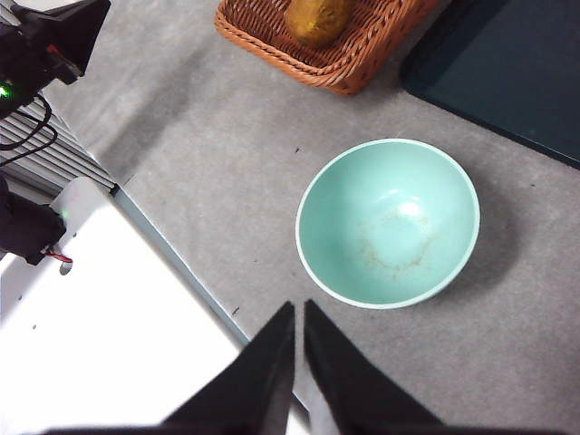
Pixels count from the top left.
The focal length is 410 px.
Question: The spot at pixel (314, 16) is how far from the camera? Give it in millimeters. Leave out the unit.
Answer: 379

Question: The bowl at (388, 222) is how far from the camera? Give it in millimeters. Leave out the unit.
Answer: 321

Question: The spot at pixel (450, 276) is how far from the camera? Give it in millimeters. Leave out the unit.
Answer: 250

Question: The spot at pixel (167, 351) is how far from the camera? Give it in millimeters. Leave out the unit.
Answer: 357

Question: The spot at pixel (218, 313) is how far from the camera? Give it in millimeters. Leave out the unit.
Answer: 356

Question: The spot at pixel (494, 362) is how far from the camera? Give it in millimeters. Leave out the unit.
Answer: 258

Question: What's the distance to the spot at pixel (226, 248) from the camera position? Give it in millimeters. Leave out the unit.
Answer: 376

